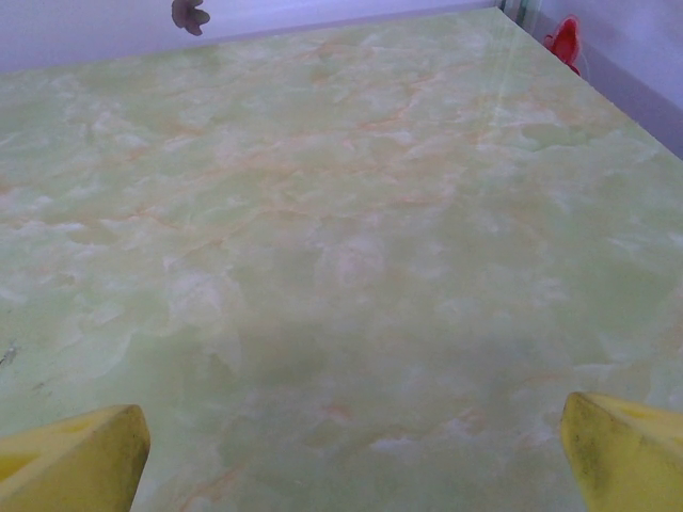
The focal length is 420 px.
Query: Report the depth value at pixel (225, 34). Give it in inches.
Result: 15.2
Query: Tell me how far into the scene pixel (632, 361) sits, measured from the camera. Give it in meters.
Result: 0.165
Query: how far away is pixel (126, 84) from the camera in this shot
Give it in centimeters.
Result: 32.9
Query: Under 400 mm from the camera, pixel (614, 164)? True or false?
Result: True.
